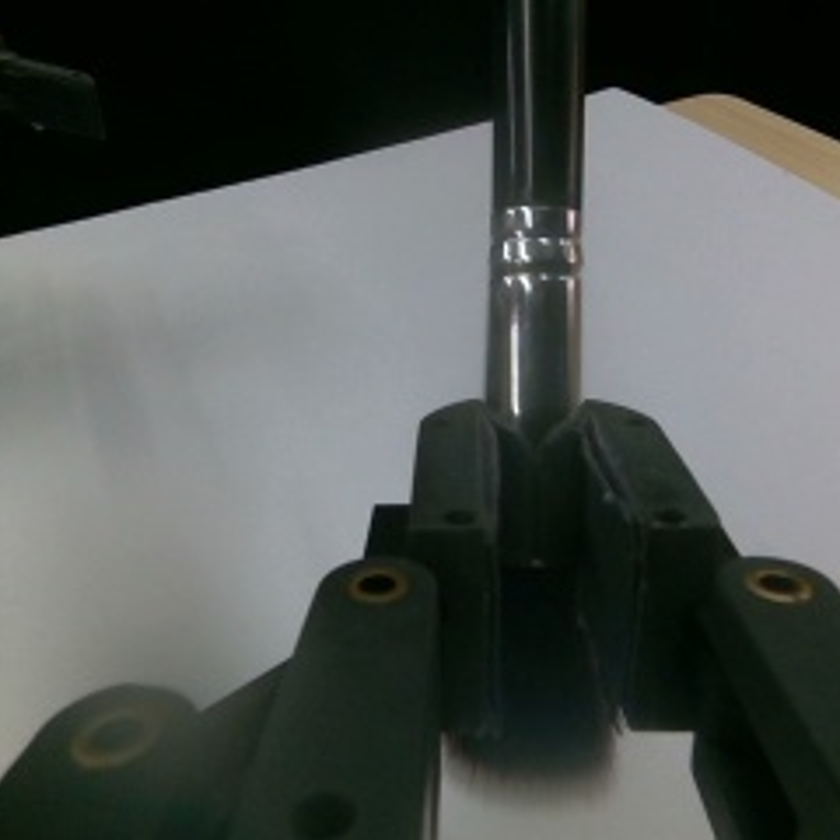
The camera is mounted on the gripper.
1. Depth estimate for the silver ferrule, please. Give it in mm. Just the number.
80
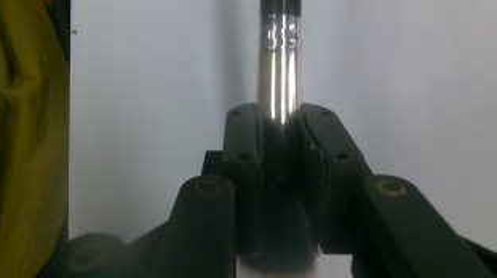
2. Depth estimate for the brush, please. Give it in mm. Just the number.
84
